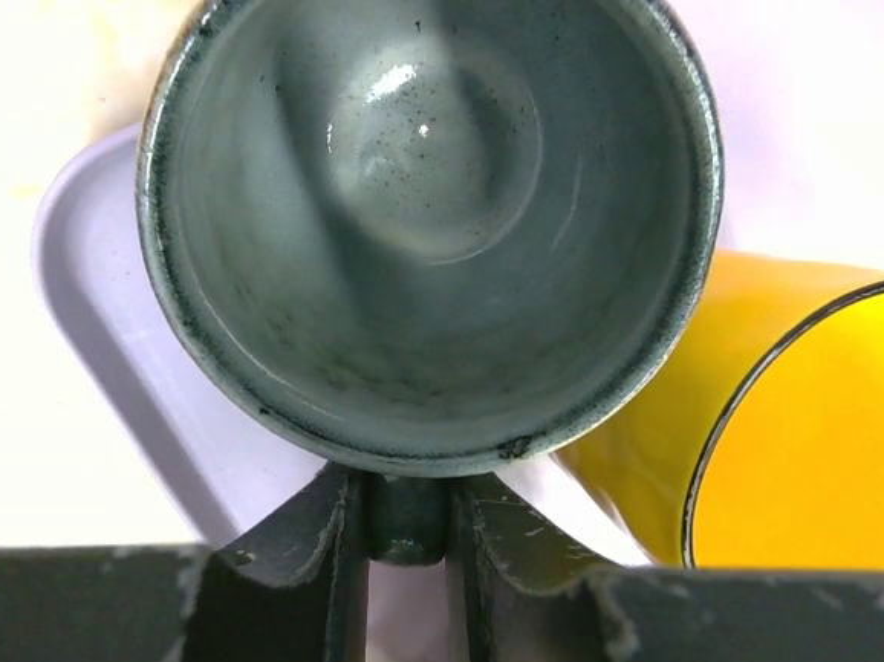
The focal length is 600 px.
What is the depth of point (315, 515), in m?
0.091
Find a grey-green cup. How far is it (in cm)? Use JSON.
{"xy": [427, 217], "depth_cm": 12.5}
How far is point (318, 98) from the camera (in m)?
0.111
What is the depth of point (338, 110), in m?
0.115
